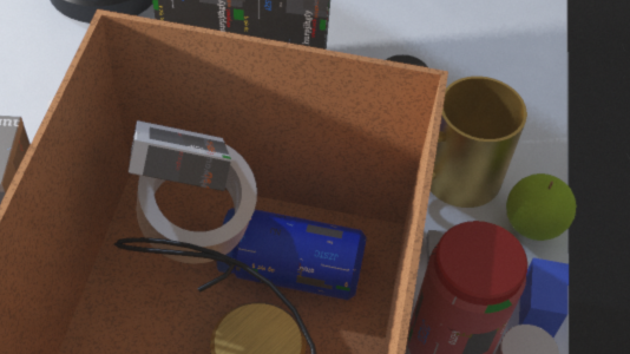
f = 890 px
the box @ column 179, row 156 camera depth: 68 centimeters
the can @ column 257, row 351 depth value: 77 centimeters
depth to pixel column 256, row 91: 79 centimeters
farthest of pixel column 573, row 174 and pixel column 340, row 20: pixel column 573, row 174
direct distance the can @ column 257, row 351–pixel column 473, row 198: 29 centimeters
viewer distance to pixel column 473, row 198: 91 centimeters
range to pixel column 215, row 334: 78 centimeters
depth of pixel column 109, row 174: 85 centimeters
